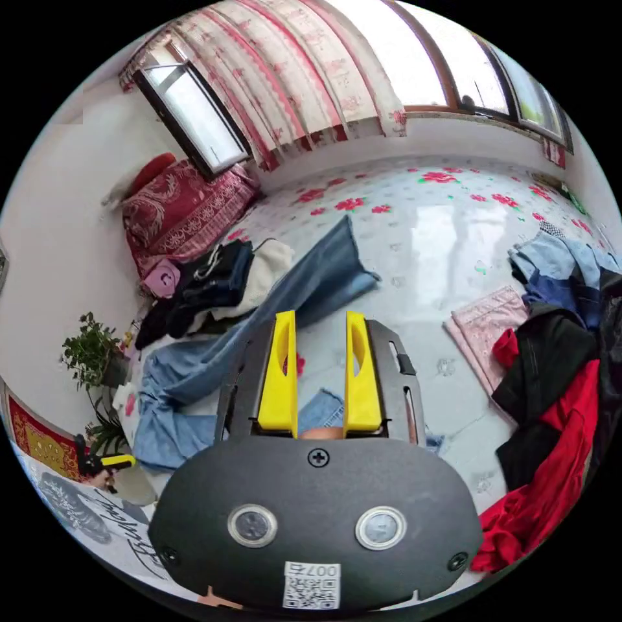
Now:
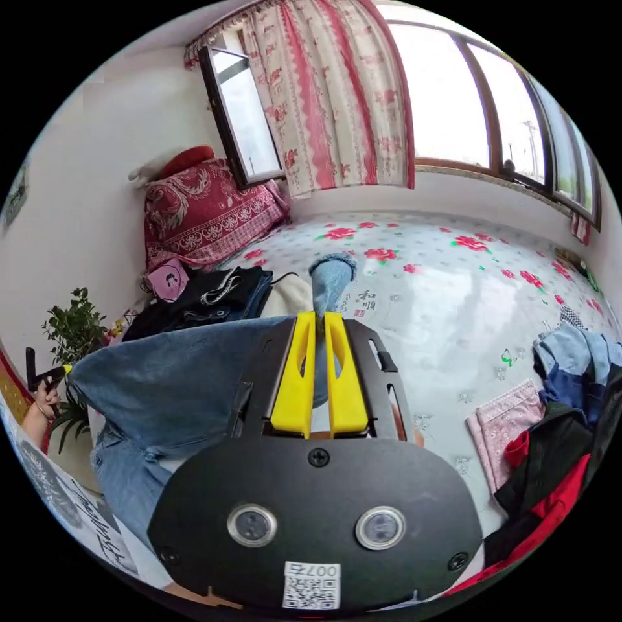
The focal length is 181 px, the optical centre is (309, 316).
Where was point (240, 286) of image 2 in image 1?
[224, 258]
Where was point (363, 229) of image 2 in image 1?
[332, 186]
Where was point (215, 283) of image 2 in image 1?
[203, 262]
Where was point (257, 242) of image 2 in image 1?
[236, 224]
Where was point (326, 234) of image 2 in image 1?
[299, 199]
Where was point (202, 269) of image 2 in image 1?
[191, 260]
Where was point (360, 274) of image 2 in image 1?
[332, 225]
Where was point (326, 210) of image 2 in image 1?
[295, 177]
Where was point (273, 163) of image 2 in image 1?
[234, 149]
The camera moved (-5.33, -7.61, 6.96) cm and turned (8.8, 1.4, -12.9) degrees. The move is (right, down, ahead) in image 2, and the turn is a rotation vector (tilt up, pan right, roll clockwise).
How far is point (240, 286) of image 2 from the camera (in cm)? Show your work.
Same point in image 1: (224, 258)
Lens distortion: too large to triangulate
Depth ~ 45.3 cm
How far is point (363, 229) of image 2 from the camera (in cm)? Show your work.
Same point in image 1: (332, 186)
Lens distortion: too large to triangulate
Depth ~ 106.9 cm
